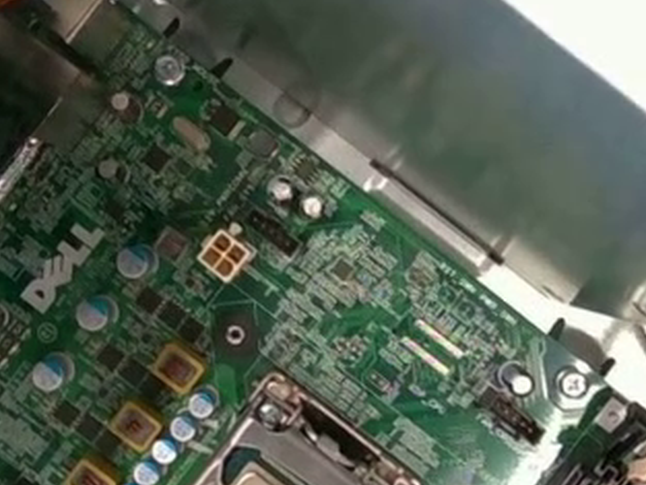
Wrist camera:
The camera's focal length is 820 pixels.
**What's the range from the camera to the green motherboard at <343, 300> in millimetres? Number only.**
213

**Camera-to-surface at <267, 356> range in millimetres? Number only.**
212

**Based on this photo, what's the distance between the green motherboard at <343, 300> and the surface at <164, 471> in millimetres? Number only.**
64

